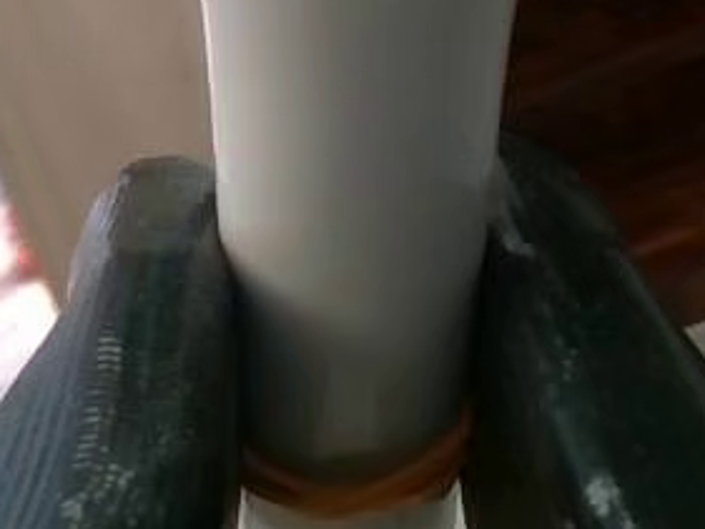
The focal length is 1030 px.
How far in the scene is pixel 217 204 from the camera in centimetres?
7.7

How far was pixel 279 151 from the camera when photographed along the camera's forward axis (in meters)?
0.067

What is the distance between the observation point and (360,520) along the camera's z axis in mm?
86

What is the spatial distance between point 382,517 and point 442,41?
42mm

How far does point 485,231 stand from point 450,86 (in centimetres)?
1.5

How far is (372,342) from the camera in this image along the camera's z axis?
0.075 metres

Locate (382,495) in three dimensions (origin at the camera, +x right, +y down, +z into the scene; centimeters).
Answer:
(0.2, 1.8, 8.4)

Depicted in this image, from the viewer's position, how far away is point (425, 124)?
6.6 cm

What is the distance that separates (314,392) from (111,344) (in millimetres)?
19

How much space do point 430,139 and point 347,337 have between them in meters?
0.016

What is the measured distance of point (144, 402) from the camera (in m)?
0.062

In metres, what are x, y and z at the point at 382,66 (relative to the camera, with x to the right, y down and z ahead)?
(0.002, -0.012, 0.063)

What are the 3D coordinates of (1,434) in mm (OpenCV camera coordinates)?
(-22, 10, 62)

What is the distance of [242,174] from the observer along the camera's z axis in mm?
70

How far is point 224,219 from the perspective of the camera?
0.243 feet

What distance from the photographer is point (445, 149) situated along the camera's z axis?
6.8cm

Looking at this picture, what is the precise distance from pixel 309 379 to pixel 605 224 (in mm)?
25
